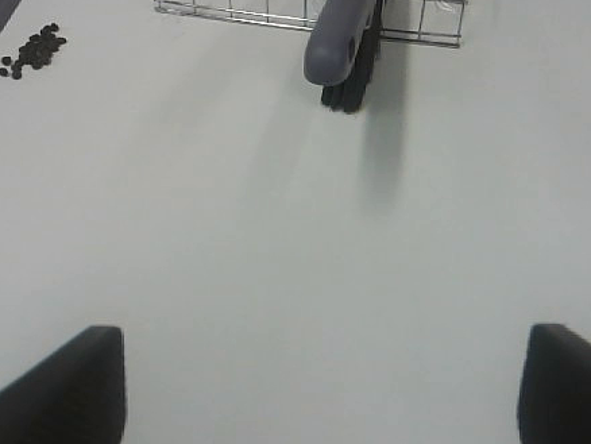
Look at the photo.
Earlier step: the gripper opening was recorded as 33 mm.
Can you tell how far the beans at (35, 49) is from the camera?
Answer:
61.2 cm
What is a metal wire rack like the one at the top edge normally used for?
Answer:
Holding or draining things
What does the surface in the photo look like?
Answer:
It is a smooth, plain, pale surface, white or light grey.
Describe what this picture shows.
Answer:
A mostly empty pale surface has a small pile of dark bean-like pieces at the upper left and a metal wire rack with a dark grey handle-like object at the top, with dark gripper fingers at the lower corners.
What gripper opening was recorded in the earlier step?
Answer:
33 mm
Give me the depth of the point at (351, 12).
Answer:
43.5 cm
